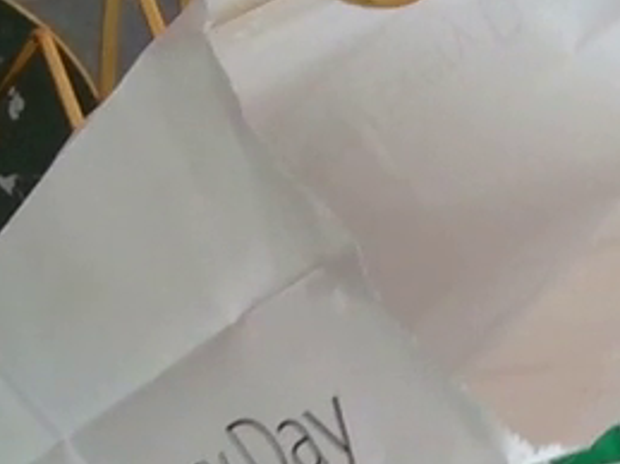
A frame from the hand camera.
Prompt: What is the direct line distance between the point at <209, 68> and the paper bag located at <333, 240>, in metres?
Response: 0.040 m

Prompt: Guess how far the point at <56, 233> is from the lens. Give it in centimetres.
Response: 24.1 cm

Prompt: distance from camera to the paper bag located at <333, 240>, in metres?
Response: 0.185 m

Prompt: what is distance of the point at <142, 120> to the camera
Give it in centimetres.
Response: 20.3 cm

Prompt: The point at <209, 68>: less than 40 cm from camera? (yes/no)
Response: Yes

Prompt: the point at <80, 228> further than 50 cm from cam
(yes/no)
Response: No

